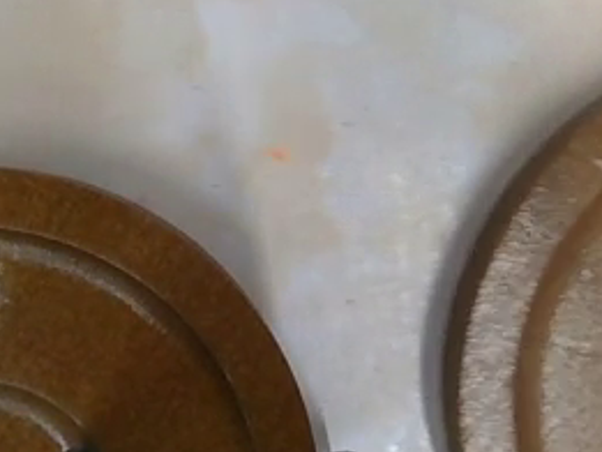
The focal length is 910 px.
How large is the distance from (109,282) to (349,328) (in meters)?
0.041

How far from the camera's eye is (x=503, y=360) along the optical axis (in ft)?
0.499

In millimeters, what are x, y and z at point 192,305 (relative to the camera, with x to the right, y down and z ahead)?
(-17, 13, 140)

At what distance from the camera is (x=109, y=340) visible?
140 mm

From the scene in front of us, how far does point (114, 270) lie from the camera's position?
0.139 metres

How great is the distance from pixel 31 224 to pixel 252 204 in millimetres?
36

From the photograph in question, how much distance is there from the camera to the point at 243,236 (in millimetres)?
149

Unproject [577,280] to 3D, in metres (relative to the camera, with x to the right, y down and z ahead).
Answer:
(0.045, 0.009, 0.150)

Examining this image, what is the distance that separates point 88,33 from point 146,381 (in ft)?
0.182

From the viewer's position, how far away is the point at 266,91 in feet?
0.487

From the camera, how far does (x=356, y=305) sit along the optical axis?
15.2 cm

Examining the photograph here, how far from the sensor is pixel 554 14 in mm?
153

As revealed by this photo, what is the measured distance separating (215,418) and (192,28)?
0.062 meters

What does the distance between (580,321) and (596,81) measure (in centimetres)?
3.9

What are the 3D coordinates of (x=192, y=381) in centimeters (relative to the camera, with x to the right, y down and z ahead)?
(-1.7, 2.5, 14.2)

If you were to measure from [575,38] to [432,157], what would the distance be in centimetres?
3.0

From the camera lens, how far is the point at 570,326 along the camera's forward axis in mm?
151

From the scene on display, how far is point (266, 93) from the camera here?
0.487 ft
